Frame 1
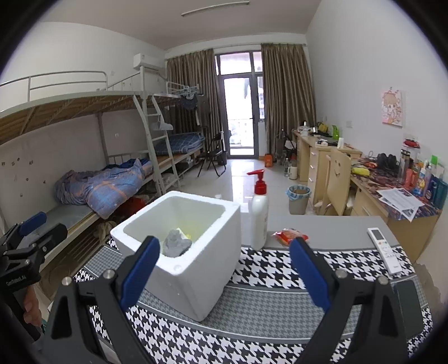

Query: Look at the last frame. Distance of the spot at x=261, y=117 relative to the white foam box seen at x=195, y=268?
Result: Around 3901 mm.
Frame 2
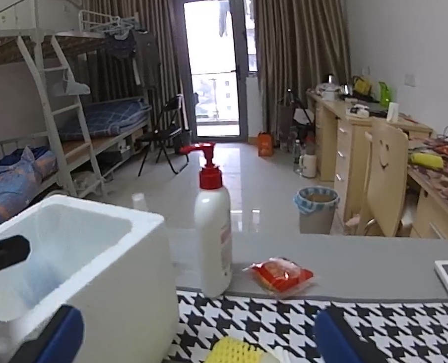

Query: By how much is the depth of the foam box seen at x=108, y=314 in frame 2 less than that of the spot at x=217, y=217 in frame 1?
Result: 124 mm.
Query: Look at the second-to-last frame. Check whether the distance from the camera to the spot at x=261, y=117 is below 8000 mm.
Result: Yep.
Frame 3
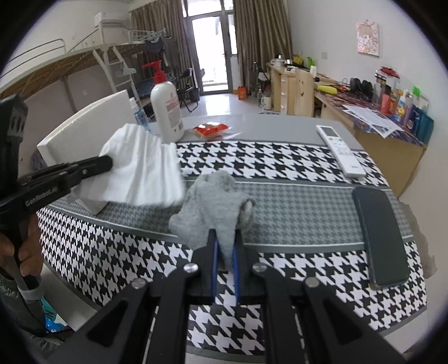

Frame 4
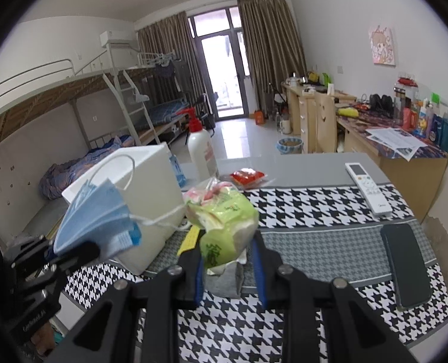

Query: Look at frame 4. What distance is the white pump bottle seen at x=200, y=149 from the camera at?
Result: Around 384 mm.
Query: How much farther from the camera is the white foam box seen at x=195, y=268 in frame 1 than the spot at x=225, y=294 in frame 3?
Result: 46 mm.
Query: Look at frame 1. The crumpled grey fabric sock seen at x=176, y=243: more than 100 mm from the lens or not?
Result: Yep.
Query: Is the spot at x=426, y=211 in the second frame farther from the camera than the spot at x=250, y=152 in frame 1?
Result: Nope.
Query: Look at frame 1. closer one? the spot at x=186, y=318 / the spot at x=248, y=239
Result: The spot at x=186, y=318.
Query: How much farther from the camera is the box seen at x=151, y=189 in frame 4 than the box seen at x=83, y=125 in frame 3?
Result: 102 mm.
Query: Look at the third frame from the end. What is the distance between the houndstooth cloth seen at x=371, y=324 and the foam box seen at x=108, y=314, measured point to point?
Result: Around 307 mm.
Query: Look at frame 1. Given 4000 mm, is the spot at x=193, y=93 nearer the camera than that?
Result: Yep.
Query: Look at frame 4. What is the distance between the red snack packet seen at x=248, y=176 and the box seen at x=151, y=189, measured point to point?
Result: Around 222 mm.
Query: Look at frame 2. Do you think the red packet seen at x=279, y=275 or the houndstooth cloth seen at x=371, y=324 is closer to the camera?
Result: The houndstooth cloth.
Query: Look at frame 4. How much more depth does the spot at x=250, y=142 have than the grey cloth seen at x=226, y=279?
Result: Around 2412 mm.
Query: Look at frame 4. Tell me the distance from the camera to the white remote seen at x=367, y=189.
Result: Around 301 mm.
